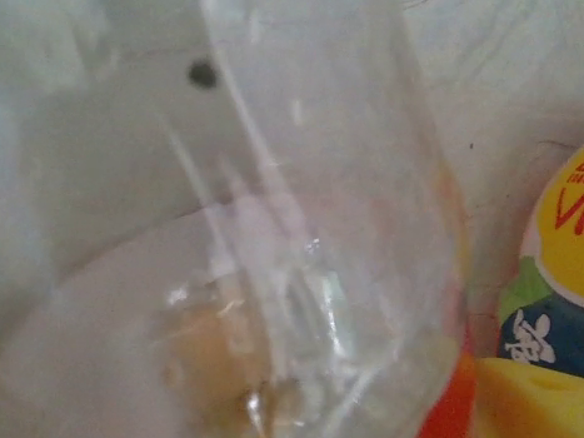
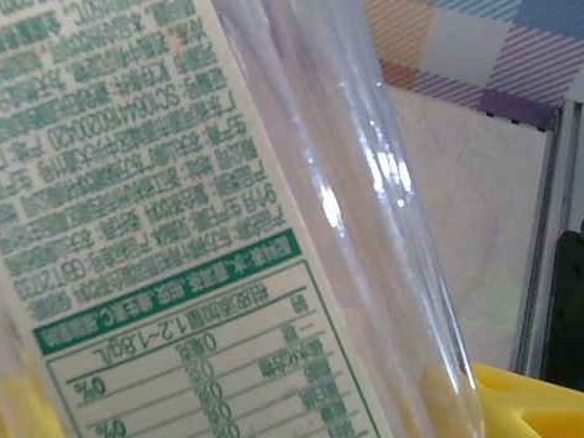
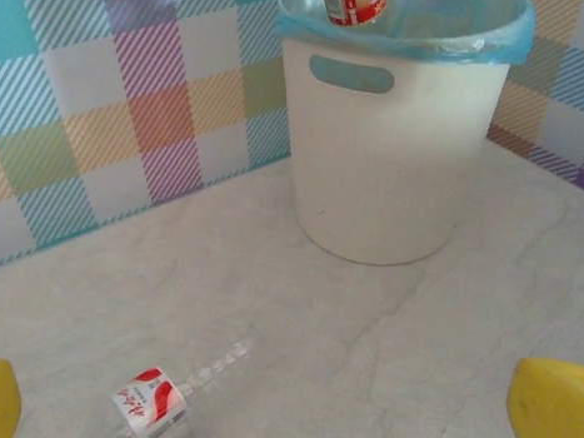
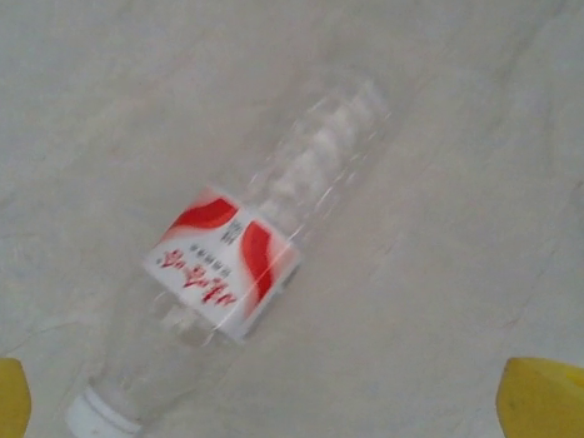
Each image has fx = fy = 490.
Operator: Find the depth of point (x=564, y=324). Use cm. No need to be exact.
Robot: 29 cm
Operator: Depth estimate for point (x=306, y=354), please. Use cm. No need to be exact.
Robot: 27 cm
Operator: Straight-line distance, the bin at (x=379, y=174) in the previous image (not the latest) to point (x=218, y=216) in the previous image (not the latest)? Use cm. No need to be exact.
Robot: 27 cm
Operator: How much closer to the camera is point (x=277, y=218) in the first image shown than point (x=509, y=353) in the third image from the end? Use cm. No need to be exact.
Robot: 30 cm
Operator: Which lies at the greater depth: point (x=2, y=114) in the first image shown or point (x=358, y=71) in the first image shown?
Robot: point (x=358, y=71) in the first image shown
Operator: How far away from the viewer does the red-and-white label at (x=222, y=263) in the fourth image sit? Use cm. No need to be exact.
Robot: 21 cm
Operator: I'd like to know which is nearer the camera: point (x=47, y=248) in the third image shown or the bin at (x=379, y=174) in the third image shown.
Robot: the bin at (x=379, y=174) in the third image shown
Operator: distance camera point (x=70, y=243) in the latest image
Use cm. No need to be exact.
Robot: 26 cm
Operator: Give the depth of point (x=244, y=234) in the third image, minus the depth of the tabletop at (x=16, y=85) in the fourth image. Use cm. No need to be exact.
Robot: 40 cm
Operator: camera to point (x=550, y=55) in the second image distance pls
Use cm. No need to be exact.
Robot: 57 cm
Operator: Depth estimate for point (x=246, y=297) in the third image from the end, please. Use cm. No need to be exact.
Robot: 5 cm
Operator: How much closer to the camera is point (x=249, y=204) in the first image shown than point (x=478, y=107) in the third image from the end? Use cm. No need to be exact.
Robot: 56 cm
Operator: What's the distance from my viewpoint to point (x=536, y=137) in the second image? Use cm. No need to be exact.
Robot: 56 cm
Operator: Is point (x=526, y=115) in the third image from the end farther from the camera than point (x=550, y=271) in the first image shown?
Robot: yes
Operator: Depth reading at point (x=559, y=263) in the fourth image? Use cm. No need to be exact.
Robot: 29 cm
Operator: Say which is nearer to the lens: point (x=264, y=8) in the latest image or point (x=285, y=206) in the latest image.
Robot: point (x=285, y=206) in the latest image
